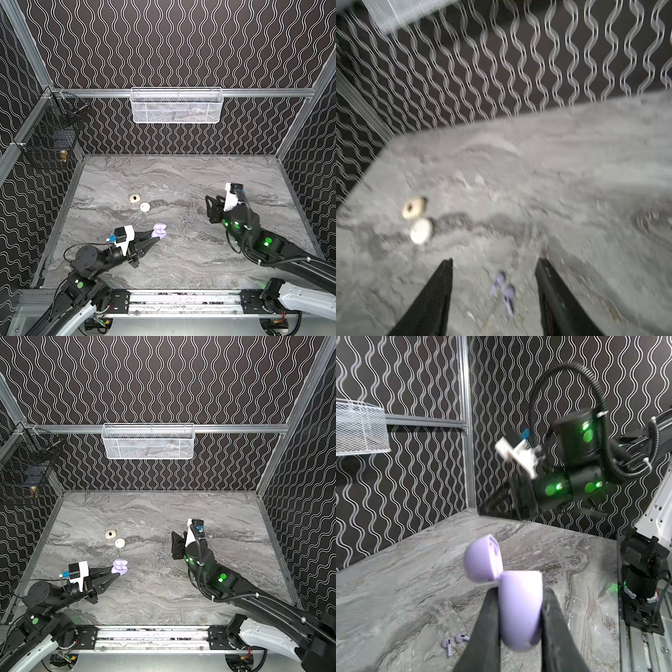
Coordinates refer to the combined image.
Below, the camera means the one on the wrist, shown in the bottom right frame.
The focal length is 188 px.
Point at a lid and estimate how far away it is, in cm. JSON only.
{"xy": [483, 557], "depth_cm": 8.9}
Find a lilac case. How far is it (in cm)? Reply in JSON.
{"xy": [521, 606], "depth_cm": 7.6}
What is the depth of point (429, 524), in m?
0.835
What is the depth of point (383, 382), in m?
0.612
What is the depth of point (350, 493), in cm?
56.7
